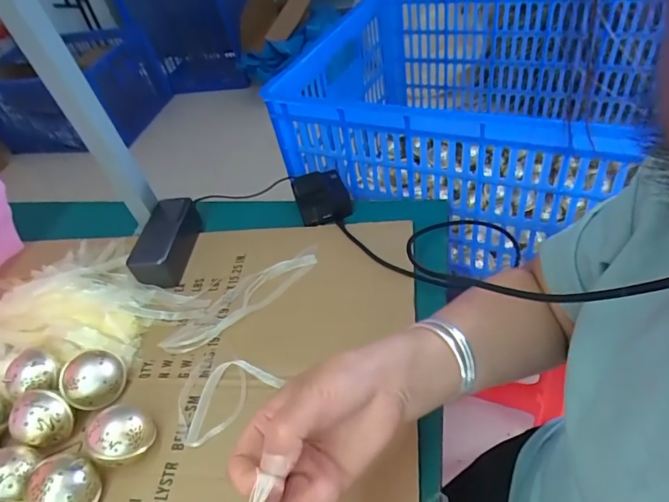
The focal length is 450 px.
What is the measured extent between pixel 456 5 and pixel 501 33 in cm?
11.0

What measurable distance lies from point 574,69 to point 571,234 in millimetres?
725

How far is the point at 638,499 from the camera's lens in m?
0.253

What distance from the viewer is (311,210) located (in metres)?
0.627

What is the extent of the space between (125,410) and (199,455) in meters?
0.083

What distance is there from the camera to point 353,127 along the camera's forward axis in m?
0.626

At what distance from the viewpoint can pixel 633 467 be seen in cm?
25.7

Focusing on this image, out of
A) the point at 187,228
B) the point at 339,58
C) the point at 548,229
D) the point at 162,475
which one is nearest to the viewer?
the point at 162,475

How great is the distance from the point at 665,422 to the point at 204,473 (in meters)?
0.367

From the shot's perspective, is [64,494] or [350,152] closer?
[64,494]

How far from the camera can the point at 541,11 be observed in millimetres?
872

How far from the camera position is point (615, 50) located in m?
0.849

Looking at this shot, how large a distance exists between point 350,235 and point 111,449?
1.187ft

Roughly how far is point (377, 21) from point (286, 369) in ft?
2.602

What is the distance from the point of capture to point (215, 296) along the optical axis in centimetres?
56.7

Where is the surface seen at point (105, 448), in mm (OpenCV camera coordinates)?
(-204, 176, 398)

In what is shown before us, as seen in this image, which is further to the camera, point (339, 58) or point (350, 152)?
point (339, 58)

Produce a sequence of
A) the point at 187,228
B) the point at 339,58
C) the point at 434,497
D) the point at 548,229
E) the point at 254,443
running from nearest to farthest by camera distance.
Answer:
the point at 254,443, the point at 434,497, the point at 548,229, the point at 187,228, the point at 339,58

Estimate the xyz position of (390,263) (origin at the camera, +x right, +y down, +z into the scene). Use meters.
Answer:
(0.069, 0.015, 0.554)

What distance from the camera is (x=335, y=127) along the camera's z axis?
65.1cm

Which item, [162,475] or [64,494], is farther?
[162,475]

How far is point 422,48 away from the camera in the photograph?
104.9cm

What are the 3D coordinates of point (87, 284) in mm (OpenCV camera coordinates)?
(-318, 44, 574)
